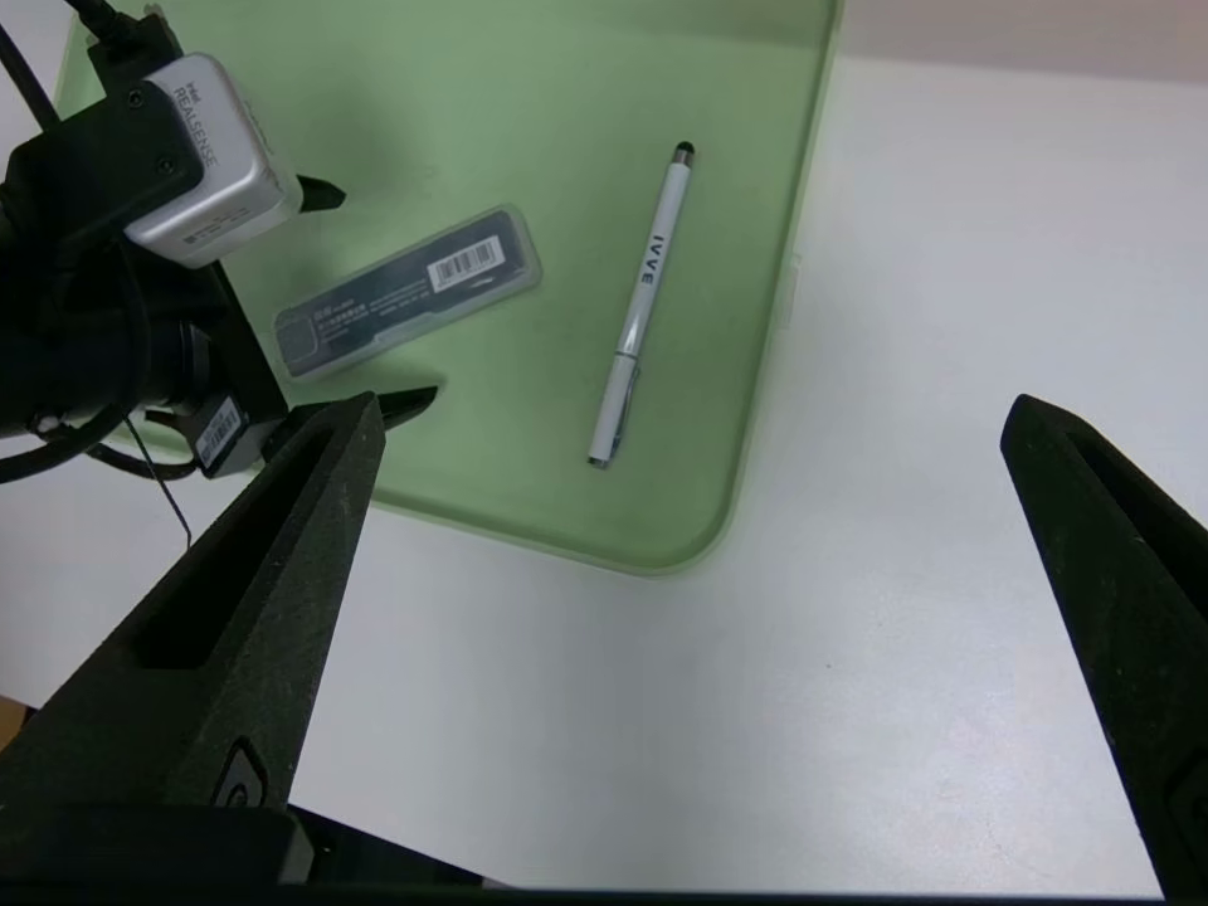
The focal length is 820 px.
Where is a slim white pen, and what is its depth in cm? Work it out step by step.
Location: (654, 256)
Edge pixels: (599, 467), (684, 142)
Size in pixels = √((684 − 599)² + (467 − 142)²) = 336 px
Actual size ≈ 13.9 cm
Depth = focal length × actual size ÷ size in pixels = 820 × 13.9 ÷ 336 = 33.9 cm
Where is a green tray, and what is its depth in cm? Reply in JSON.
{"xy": [464, 105], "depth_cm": 37.1}
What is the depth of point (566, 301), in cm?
35.3
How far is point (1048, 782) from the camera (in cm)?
29.7
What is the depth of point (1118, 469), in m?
0.099
